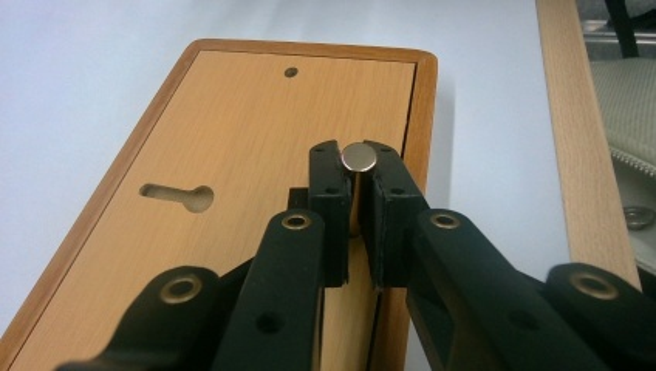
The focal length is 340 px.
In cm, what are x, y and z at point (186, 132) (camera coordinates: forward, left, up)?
(13.7, 5.8, 2.2)

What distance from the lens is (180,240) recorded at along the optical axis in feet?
0.36

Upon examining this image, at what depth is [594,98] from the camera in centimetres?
16.4

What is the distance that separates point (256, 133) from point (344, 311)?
0.07 meters

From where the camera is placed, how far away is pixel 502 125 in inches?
6.24

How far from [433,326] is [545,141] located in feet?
0.40

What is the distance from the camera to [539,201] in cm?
13.7

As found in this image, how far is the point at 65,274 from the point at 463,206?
0.498 ft

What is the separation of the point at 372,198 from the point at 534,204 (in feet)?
0.28

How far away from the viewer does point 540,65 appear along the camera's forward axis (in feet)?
0.57

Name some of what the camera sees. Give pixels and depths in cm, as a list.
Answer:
- small metal peg [359,155]: 9.3 cm
- wooden board [234,139]: 13.2 cm

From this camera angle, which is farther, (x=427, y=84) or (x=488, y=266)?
(x=427, y=84)

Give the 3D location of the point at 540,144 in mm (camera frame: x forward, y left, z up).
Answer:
(151, -96, 19)

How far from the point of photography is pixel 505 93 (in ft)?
0.55

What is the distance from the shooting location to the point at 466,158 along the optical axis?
0.497 ft

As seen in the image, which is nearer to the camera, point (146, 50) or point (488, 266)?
point (488, 266)

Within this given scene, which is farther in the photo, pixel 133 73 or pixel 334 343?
pixel 133 73

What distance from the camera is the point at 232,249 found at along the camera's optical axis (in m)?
0.11
